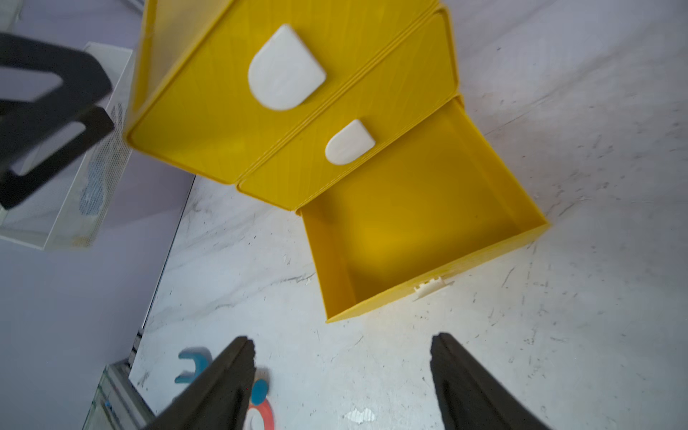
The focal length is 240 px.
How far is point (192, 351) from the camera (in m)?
0.405
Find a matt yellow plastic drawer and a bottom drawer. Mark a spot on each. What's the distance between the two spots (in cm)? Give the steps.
Matt yellow plastic drawer: at (405, 88), depth ≈ 17.5 cm
Bottom drawer: at (431, 209), depth ≈ 25.5 cm
Gap across the image ≈ 9.5 cm
Depth gap = 25.5 - 17.5 = 8.0 cm
Total distance = sqrt(gap across the image^2 + depth gap^2) = sqrt(9.5^2 + 8.0^2) = 12.4 cm
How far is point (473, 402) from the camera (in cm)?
6.8
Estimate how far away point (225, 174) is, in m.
0.178
